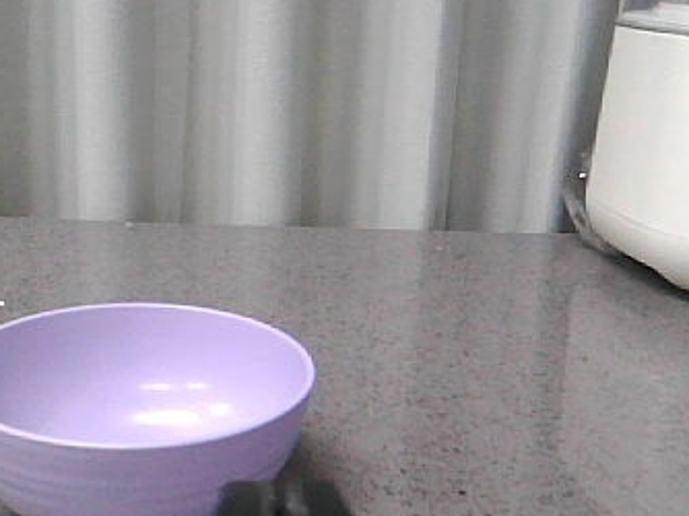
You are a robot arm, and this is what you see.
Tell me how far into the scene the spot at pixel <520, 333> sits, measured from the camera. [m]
It's roughly 0.601 m from the lens.
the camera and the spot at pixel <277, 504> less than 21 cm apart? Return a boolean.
True
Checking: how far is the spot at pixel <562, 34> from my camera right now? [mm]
Somewhere near 815 mm.
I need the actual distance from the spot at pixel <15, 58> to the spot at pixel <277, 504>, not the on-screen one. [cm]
75.3 cm or so.
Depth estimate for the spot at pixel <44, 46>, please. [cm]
Close to 79.1 cm.
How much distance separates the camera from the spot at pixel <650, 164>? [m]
It's 0.679 m away.
